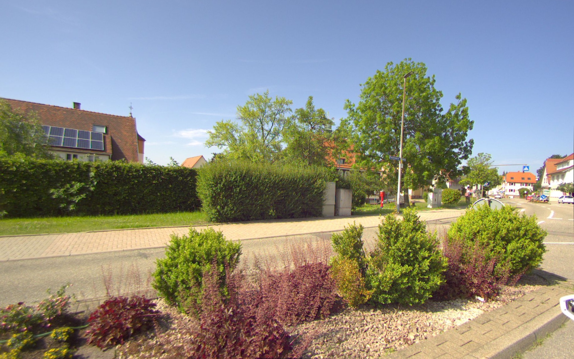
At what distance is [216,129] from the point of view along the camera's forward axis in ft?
135

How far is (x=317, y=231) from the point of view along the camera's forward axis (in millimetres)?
9859

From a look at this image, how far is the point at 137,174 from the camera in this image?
12976 mm

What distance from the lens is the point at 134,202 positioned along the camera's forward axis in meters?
12.7

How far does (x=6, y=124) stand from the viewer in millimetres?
13302

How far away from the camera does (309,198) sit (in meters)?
12.7

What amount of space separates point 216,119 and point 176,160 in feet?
104

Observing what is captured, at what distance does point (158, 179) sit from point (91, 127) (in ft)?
70.3

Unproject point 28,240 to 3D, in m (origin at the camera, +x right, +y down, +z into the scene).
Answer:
(-6.31, 1.36, 7.13)

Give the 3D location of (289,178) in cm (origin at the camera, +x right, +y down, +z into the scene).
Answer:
(2, -11, 1179)

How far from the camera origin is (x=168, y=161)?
581 inches

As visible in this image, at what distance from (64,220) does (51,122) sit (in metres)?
24.3

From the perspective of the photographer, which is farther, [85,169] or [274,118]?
[274,118]

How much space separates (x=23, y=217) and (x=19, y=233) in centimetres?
359

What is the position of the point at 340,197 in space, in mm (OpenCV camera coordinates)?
(2364, 680, 13563)

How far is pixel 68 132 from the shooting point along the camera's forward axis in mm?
27016

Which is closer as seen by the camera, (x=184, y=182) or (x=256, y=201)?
(x=256, y=201)

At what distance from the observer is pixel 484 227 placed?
431 centimetres

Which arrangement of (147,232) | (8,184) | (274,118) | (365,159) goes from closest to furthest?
(147,232) → (8,184) → (365,159) → (274,118)

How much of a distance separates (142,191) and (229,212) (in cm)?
525

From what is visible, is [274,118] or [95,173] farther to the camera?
[274,118]

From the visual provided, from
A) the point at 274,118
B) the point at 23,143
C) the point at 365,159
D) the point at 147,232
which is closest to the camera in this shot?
the point at 147,232

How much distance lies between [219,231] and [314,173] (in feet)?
17.3
